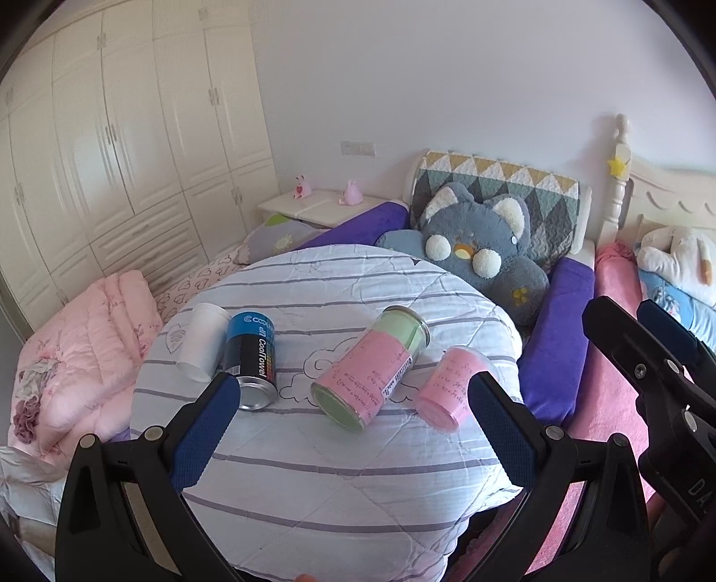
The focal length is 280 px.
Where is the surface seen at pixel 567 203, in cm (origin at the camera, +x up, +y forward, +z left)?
(30.4, 67.6, -72.0)

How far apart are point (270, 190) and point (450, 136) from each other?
158.1 centimetres

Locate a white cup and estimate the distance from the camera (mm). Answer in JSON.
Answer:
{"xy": [201, 342], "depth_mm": 319}

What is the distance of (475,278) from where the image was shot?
0.820 m

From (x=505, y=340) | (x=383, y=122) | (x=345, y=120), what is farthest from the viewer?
(x=345, y=120)

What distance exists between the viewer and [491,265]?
2.525ft

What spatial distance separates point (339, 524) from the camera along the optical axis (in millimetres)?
178

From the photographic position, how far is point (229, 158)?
1766 millimetres

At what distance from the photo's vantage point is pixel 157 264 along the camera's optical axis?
163.7 centimetres

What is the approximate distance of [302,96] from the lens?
57.49 inches

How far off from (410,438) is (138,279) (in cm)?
152.6

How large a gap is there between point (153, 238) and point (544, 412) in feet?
7.239

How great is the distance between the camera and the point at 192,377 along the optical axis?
0.317 m

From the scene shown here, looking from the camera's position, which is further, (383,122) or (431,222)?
(383,122)

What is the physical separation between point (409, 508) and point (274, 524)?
0.122m

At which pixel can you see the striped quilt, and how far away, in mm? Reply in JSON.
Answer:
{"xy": [313, 483], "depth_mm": 213}

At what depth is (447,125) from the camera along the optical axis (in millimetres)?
1004

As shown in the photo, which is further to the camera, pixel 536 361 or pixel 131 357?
pixel 131 357

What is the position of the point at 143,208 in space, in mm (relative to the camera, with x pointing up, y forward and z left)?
(595, 1427, 1431)
